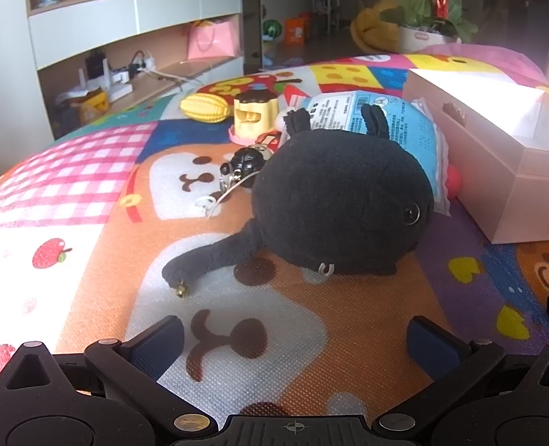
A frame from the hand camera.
> How do point 166,10 and point 368,365 compare, which is closer to the camera?
point 368,365
> ok so the yellow corn-shaped toy seen at 204,107 and the small black keychain toy seen at 244,162, which one is further away from the camera in this shot
the yellow corn-shaped toy
> how far away is the black plush cat seen at 340,205 from the camera in this shot
5.5 inches
> how far is the yellow corn-shaped toy seen at 204,107 from the black plush cat seen at 340,205 in real life
10.0 inches
> I want to know how far point 351,286 is from the camera.
6.8 inches
> Work out how far the yellow cup-like toy seen at 254,116 is from the camera's viewpoint.
12.2 inches
> Of the two, point 540,62 and point 282,329, which one is farther back?
point 540,62
